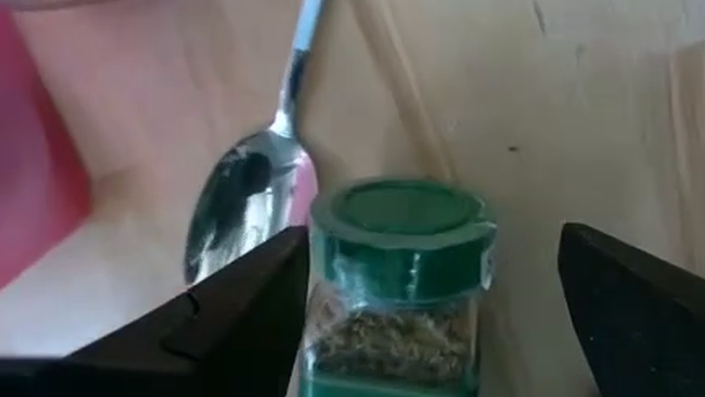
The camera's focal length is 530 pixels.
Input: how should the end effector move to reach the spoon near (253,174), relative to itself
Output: 4.6 centimetres left, then 0.3 centimetres up, then 3.3 centimetres forward
